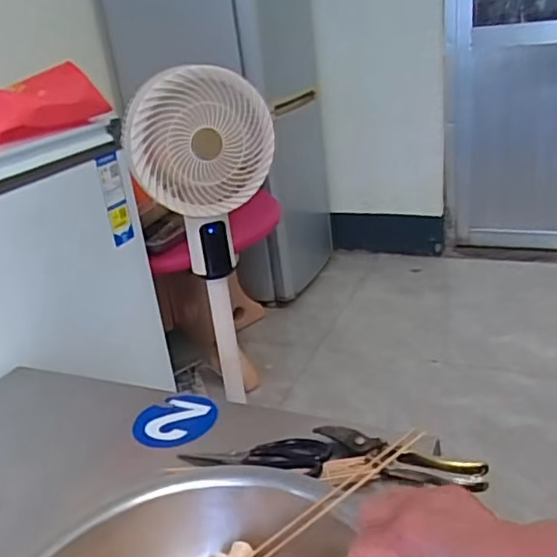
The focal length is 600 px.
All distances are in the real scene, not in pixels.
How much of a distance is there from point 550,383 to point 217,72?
4.297 feet

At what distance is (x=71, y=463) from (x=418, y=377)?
3.942 feet

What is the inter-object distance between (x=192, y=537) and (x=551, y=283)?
197.8 centimetres

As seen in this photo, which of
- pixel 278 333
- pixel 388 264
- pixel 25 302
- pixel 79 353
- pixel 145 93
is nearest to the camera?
pixel 145 93

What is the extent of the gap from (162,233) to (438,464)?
1089 millimetres

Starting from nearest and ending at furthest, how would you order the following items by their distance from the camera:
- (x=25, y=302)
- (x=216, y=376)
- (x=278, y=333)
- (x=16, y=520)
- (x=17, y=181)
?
1. (x=16, y=520)
2. (x=17, y=181)
3. (x=25, y=302)
4. (x=216, y=376)
5. (x=278, y=333)

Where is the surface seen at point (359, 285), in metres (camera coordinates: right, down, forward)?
(0.328, 0.027, 2.451)

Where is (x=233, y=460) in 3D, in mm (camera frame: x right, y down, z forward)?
(-55, 223, 742)

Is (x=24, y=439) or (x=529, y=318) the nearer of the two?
(x=24, y=439)

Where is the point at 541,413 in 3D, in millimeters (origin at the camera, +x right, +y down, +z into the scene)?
(692, 354, 1572)

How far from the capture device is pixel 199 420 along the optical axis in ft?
2.73

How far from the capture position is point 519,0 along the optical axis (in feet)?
6.35

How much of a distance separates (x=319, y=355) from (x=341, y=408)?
370mm

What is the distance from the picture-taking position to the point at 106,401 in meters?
0.88

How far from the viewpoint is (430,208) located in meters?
2.54

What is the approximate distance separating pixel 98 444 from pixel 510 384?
49.98 inches

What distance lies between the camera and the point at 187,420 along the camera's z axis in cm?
83.8

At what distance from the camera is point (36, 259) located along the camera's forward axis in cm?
115.6

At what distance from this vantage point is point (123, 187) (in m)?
1.31

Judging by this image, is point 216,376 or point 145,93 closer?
point 145,93

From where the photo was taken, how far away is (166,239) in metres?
1.56

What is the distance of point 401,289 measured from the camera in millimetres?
2418

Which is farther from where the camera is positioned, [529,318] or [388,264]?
[388,264]
